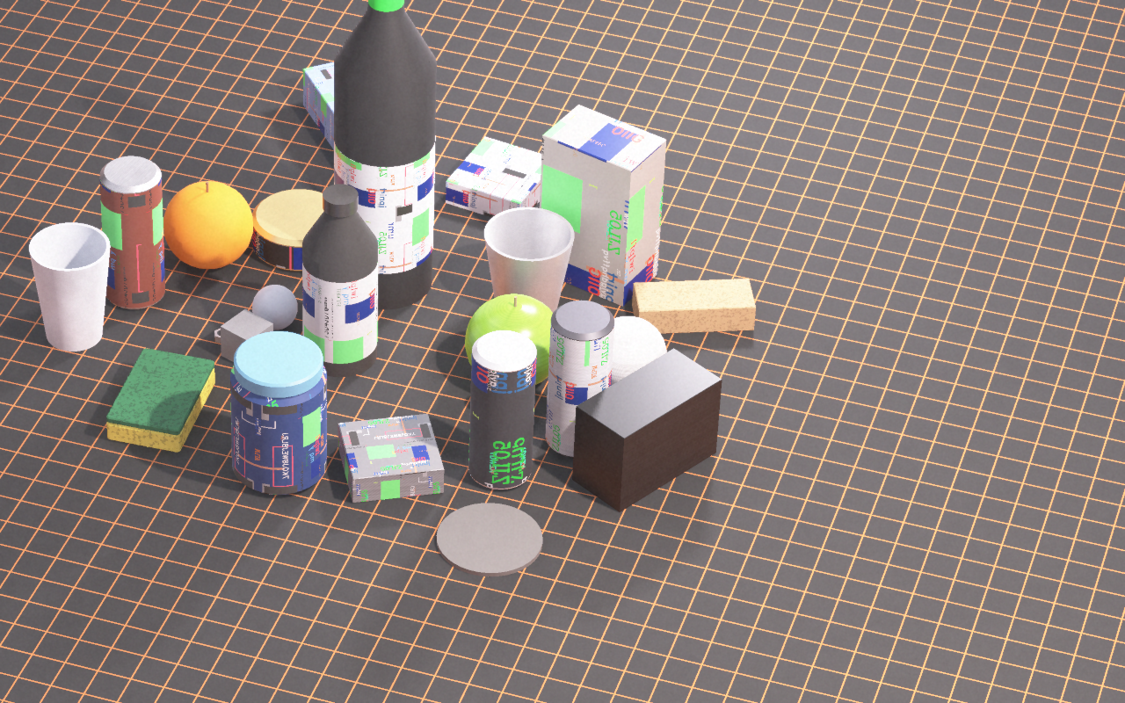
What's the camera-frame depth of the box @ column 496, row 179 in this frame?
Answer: 3.47 metres
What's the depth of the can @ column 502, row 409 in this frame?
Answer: 3.11 metres
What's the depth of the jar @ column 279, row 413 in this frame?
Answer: 3.09 metres
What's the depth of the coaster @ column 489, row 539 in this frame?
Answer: 3.11 metres
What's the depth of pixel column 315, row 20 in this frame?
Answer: 3.71 metres
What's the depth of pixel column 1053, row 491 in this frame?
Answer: 3.19 metres
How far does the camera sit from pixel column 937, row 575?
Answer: 3.10 metres
